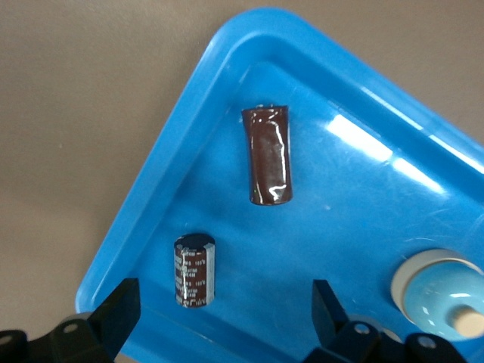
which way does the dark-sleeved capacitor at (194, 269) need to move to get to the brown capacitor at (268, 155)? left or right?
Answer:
right
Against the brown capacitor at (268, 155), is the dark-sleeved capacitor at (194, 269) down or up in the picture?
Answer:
down
